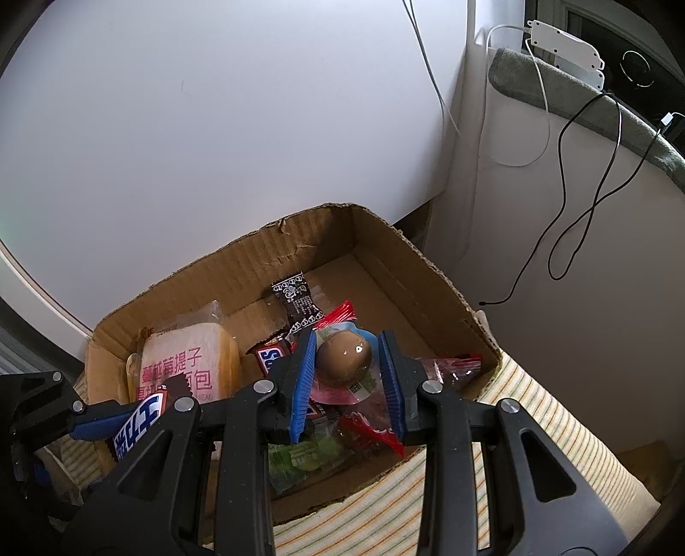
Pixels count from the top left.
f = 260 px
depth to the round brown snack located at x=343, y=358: 4 inches
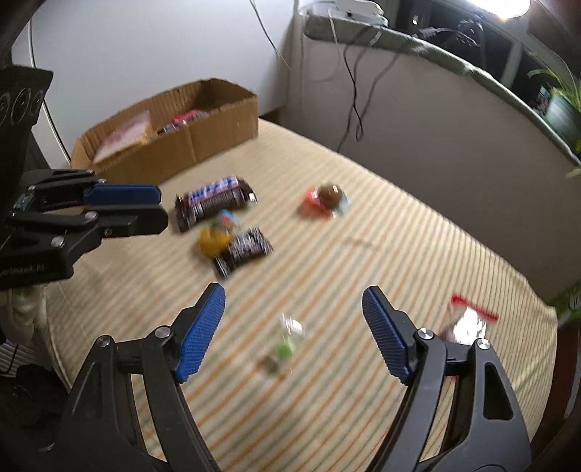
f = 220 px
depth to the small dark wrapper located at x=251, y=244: 7 inches
